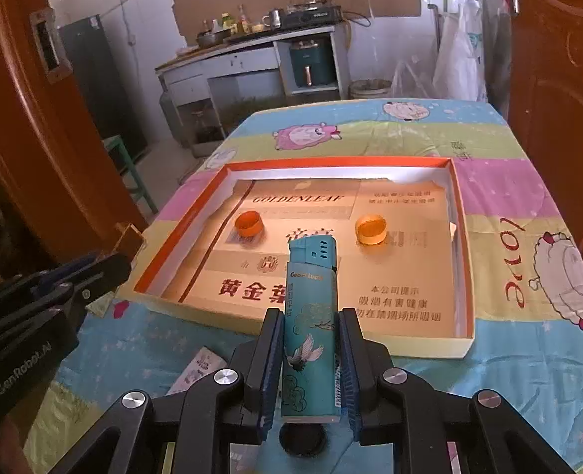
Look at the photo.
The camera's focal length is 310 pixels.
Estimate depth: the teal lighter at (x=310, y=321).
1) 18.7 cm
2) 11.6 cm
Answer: 2
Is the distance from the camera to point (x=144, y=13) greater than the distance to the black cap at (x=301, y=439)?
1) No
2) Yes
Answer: 2
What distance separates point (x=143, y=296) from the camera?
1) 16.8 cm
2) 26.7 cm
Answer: 2
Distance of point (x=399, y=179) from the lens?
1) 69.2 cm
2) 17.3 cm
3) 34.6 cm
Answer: 3
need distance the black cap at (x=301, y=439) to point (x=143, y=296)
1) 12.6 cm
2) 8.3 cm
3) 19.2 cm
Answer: 3
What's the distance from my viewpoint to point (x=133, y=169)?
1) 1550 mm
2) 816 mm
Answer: 1
